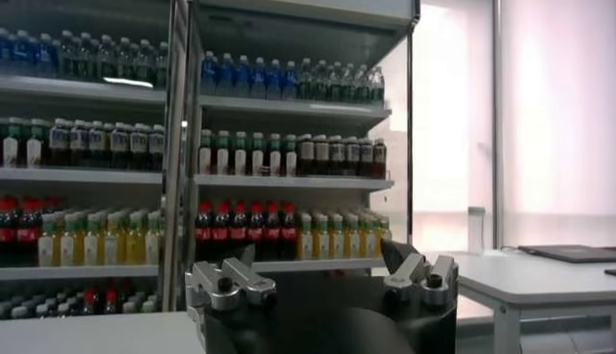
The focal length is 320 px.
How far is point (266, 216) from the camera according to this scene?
53.82 inches

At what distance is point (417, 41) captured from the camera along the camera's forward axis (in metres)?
2.12

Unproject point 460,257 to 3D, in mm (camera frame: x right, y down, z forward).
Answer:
(558, 287, 1192)

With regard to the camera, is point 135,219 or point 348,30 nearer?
point 135,219

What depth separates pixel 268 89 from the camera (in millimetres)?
1440

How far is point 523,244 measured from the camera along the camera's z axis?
2246 millimetres

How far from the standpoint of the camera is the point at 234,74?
4.596 ft

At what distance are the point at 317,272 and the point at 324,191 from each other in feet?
1.40

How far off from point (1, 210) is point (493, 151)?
104.37 inches

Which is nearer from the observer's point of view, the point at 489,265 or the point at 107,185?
the point at 489,265

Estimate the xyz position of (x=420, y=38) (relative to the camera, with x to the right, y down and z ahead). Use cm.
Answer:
(72.7, -95.0, 213.0)

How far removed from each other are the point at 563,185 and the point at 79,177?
116.15 inches

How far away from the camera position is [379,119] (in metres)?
1.56

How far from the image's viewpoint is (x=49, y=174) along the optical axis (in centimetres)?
116.8

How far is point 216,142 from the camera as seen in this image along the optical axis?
1.35 metres

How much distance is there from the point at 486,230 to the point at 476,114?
0.81m

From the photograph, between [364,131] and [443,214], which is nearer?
[364,131]

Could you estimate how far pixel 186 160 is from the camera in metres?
1.23

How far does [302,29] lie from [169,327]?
4.237 feet

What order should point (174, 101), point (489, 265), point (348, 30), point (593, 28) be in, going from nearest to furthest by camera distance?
point (489, 265)
point (174, 101)
point (348, 30)
point (593, 28)

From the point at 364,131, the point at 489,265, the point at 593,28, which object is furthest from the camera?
the point at 593,28

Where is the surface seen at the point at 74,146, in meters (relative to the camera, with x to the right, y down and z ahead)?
(-0.918, -0.131, 1.225)

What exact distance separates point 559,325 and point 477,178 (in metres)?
1.18
